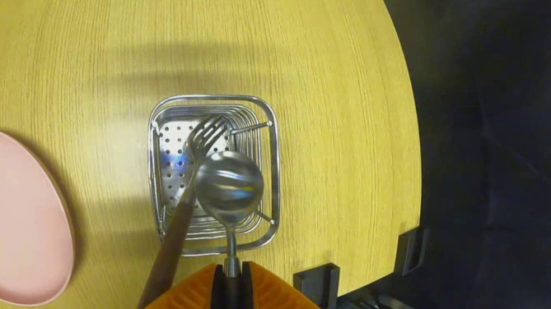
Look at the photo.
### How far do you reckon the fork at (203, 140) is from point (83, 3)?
23.7 cm

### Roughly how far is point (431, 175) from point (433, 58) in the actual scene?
37.7 cm

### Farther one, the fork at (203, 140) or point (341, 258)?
point (341, 258)

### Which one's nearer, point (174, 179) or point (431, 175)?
point (174, 179)

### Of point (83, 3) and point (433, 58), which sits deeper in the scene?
point (433, 58)

